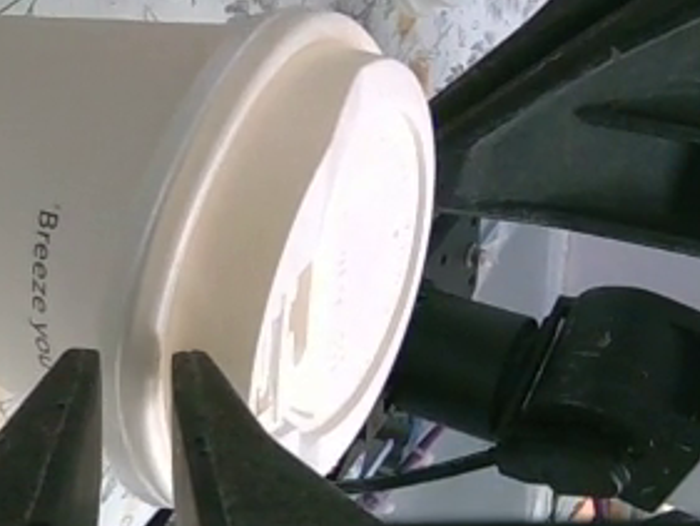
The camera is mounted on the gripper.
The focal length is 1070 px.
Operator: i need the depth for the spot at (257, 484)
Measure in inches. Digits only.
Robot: 3.7
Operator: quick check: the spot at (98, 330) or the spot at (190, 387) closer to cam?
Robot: spot at (190, 387)
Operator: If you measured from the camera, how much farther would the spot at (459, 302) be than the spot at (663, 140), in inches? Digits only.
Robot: 11.5
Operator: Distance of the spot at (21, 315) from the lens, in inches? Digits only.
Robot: 6.5
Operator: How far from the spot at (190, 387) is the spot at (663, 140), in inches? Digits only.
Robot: 5.6
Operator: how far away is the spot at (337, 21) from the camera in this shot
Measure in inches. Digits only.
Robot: 6.8
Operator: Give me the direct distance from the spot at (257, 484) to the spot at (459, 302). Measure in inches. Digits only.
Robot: 17.2
